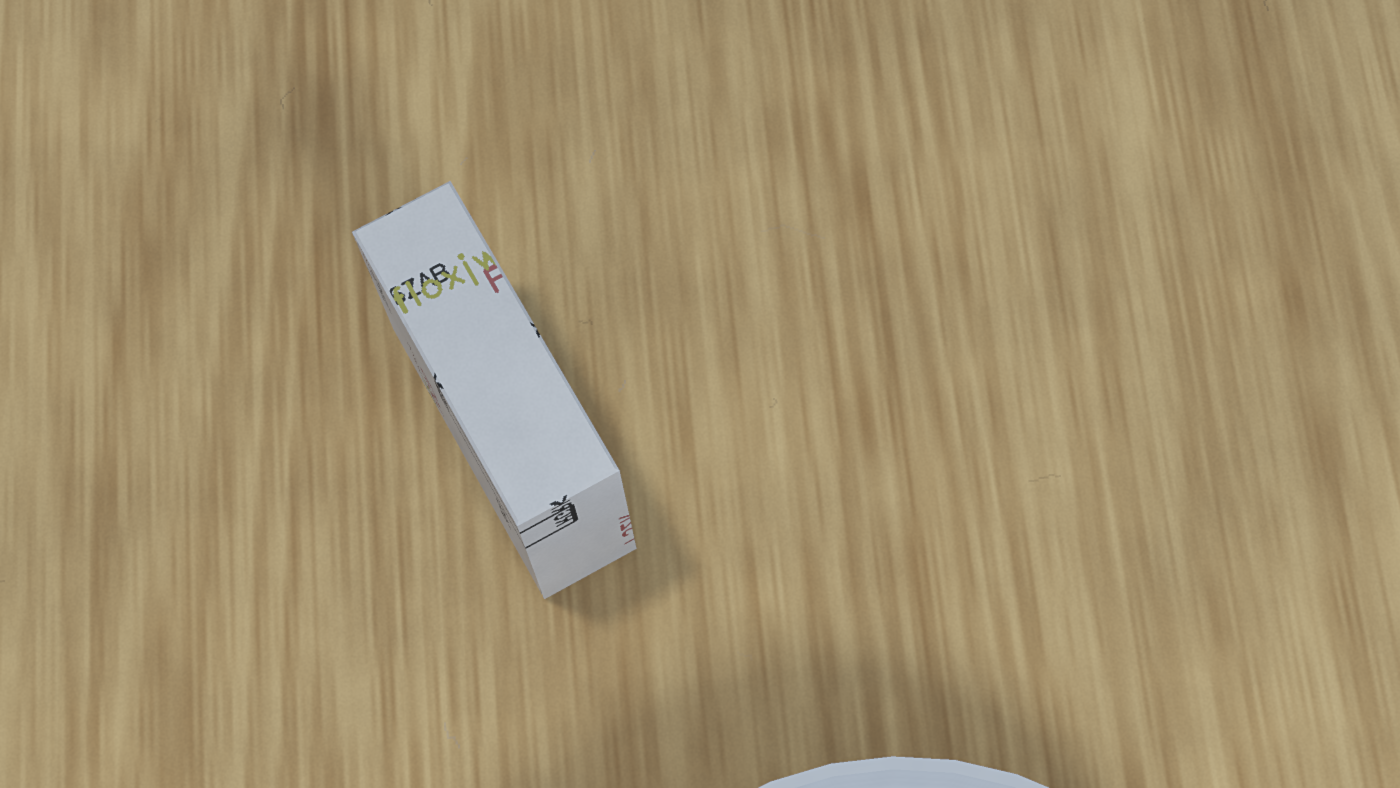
| farther target (point (496,240), point (873,761)) | Point (496,240). |
| the box near (498,389) observed depth | 0.57 m. |
| point (472,374) or point (141,103) farther away | Point (141,103). |
| camera depth of point (1292,258) | 0.64 m. |
| depth of point (679,155) | 0.66 m. |
| point (554,366) range from camera | 0.57 m. |
